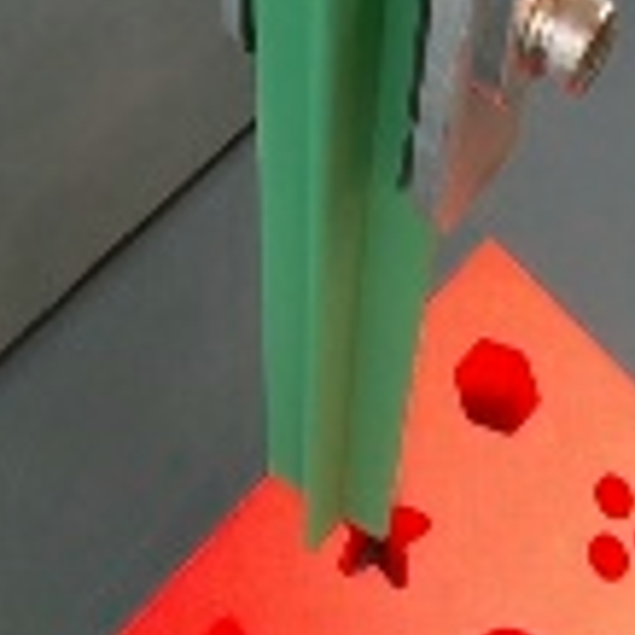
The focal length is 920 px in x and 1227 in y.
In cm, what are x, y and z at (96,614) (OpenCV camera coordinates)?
(-9.5, 9.5, 39.3)

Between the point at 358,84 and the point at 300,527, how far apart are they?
0.772ft

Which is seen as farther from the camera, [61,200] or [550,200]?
[550,200]

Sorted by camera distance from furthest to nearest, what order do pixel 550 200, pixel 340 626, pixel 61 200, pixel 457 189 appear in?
pixel 550 200 > pixel 61 200 > pixel 340 626 > pixel 457 189

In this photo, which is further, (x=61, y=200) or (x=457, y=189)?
(x=61, y=200)

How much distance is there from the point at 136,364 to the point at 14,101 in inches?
4.39

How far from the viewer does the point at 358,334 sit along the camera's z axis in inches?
7.48

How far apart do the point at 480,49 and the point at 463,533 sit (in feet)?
0.86

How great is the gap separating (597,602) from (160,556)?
7.23 inches

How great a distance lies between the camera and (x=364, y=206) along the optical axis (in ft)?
0.54

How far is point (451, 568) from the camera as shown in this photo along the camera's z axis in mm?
355

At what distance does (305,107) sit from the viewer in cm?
15.3

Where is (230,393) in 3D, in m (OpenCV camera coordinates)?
(-0.042, 0.027, 0.440)

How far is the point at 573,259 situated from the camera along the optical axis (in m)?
0.48

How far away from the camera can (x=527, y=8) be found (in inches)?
4.38

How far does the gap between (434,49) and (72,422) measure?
1.129ft

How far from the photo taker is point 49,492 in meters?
0.42

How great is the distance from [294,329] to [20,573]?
25.6cm

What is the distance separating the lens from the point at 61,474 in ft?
1.38

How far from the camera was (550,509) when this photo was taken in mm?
367

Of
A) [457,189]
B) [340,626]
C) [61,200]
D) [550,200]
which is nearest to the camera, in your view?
[457,189]

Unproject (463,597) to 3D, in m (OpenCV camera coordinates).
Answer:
(0.055, 0.079, 0.351)
